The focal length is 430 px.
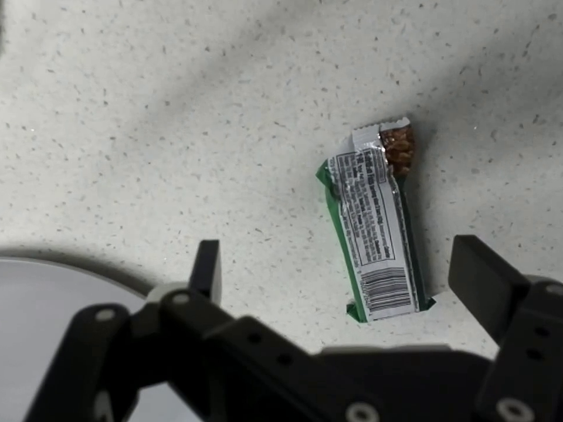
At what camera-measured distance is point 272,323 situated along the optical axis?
30.9cm

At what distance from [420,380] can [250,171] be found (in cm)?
17.3

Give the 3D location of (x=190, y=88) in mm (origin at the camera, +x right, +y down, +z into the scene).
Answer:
(-47, -63, 219)

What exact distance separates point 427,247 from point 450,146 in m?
0.067

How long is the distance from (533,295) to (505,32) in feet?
0.478

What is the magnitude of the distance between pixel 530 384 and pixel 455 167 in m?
0.181

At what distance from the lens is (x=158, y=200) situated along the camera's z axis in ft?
0.836

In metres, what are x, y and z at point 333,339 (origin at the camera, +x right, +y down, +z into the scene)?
(0.038, 0.094, 0.317)

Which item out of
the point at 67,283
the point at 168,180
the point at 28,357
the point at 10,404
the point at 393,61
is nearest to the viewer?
the point at 393,61

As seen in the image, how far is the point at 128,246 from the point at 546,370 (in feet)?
0.797

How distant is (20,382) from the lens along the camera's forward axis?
0.348 meters

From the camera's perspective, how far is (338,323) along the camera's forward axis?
308mm

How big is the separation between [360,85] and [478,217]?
0.109 metres

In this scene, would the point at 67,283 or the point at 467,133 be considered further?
the point at 67,283

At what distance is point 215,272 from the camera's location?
13.4 cm

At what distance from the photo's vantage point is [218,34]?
20.5 cm

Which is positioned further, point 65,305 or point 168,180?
point 65,305

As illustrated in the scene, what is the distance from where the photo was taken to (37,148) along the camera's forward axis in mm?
237

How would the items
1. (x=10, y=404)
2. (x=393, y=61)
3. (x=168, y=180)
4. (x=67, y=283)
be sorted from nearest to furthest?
1. (x=393, y=61)
2. (x=168, y=180)
3. (x=67, y=283)
4. (x=10, y=404)

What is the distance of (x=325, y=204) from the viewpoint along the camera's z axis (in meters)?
0.256

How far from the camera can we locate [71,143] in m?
0.235

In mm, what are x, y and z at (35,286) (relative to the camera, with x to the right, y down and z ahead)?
(-171, 52, 289)

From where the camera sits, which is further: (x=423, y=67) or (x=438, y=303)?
(x=438, y=303)
